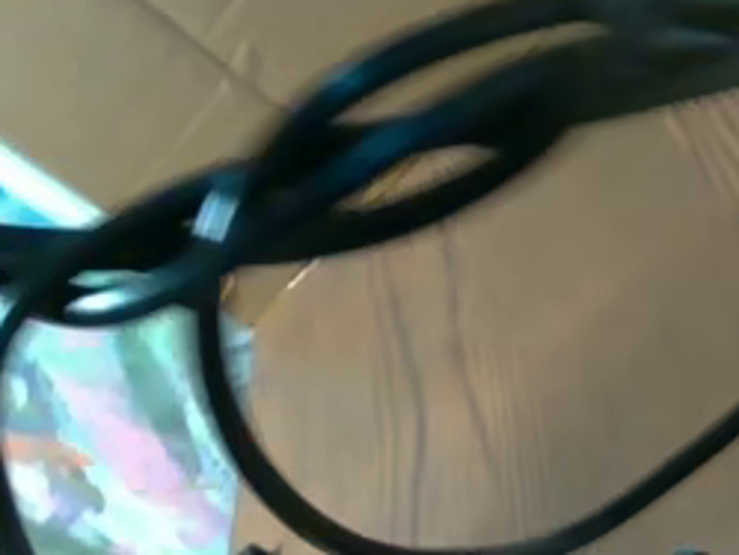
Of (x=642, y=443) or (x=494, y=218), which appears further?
(x=494, y=218)

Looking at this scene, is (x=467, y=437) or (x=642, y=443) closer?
(x=642, y=443)

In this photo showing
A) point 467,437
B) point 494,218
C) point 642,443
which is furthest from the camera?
point 494,218

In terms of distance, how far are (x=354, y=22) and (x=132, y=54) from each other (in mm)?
199

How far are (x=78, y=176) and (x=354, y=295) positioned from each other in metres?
0.299

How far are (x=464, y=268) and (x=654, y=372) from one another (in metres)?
0.245

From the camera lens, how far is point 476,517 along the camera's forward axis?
1.753 feet

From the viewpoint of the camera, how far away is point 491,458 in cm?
55.6

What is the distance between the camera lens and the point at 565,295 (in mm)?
596

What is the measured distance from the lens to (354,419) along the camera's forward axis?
715 millimetres

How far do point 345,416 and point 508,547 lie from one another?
26.9 cm

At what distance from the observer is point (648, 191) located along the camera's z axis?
0.593 meters

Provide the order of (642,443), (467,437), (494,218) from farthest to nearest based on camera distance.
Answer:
(494,218) > (467,437) > (642,443)

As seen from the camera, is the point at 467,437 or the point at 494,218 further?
the point at 494,218

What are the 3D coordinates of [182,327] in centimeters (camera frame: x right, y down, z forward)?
(-20.1, 5.5, 103.1)

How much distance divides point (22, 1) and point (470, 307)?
18.76 inches

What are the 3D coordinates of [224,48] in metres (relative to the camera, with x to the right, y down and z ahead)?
(-0.128, -0.201, 0.854)

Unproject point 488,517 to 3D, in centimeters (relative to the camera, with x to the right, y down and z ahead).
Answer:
(6.5, 13.2, 52.5)

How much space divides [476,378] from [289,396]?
25.9 centimetres

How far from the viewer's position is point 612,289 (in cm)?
56.2

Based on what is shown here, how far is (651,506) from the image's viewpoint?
43.6cm

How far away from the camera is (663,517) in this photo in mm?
430

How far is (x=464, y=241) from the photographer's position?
74.2 cm
